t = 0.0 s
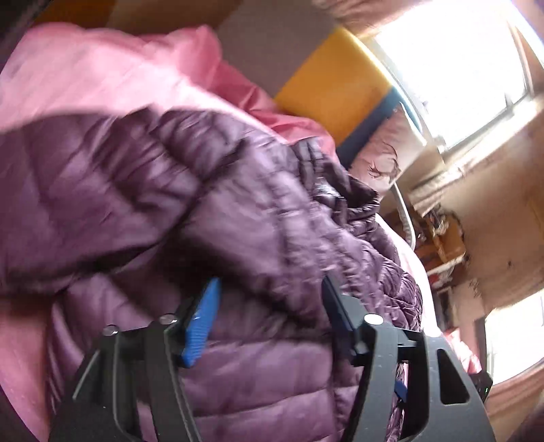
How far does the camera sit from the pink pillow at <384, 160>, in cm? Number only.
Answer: 83.9
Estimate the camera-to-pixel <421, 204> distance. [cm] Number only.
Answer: 136.0
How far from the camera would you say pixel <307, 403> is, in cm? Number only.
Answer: 11.7
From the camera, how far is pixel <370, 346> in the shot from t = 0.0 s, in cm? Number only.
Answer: 6.5
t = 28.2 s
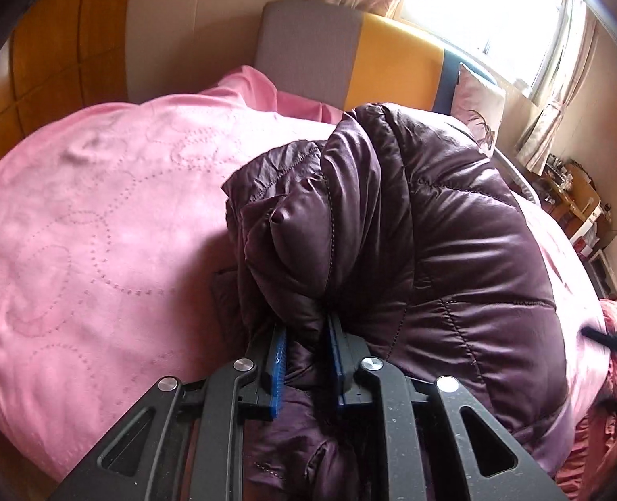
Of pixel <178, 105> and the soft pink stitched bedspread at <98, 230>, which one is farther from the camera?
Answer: pixel <178, 105>
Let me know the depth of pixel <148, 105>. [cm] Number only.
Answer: 34.9
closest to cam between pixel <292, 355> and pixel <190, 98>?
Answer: pixel <292, 355>
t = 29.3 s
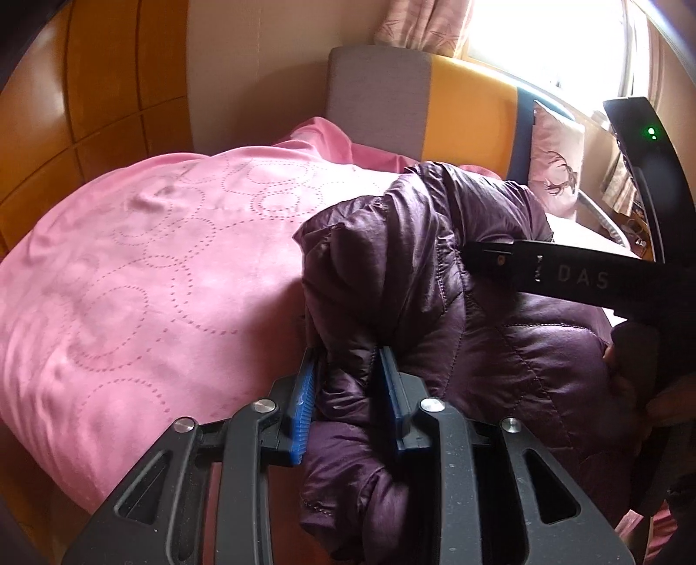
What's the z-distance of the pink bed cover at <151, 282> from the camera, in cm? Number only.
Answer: 21.9
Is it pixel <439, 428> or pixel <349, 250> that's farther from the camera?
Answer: pixel <349, 250>
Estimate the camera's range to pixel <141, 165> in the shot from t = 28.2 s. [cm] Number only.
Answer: 24.9
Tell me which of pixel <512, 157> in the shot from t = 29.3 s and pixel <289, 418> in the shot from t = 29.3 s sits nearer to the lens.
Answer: pixel <289, 418> in the shot from t = 29.3 s
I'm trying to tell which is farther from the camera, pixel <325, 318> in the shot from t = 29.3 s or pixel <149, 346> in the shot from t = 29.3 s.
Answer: pixel <149, 346> in the shot from t = 29.3 s
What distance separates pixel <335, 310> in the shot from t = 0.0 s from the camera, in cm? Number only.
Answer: 9.3
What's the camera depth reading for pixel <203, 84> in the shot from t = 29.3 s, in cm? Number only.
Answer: 93.4
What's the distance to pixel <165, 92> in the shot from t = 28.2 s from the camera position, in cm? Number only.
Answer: 97.7
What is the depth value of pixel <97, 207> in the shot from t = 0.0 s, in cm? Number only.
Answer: 9.3
